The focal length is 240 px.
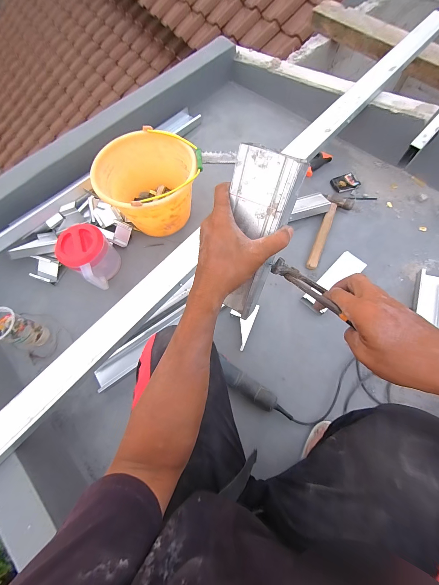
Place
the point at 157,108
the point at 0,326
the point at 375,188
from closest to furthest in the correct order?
the point at 0,326 < the point at 375,188 < the point at 157,108

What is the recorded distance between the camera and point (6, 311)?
62.7cm

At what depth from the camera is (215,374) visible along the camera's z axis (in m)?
0.381

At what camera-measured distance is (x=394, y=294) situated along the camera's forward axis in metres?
0.743

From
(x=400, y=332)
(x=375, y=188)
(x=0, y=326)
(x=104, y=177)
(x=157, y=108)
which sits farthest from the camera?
(x=157, y=108)

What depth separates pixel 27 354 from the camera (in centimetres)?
71.9

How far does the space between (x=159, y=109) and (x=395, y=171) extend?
3.227ft

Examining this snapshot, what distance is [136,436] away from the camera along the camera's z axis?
276mm

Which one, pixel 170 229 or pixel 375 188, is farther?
pixel 375 188

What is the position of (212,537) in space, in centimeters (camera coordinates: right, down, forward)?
(-0.8, 28.3, 27.4)

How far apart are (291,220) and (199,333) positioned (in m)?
0.675

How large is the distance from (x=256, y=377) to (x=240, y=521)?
0.405 metres

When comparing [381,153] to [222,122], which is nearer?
[381,153]

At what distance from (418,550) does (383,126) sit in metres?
1.140

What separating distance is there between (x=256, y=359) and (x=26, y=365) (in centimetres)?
69.6

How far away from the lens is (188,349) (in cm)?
28.7

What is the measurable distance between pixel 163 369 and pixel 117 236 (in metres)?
0.682

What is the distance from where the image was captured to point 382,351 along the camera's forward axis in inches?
9.06

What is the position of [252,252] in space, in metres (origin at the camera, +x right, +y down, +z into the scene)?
(0.039, -0.047, 0.278)

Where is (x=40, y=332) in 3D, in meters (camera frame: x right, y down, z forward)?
(-0.529, 0.117, 0.701)

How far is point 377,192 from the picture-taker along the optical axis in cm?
87.9

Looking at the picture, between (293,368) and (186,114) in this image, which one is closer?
(293,368)

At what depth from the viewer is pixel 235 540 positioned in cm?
27.2
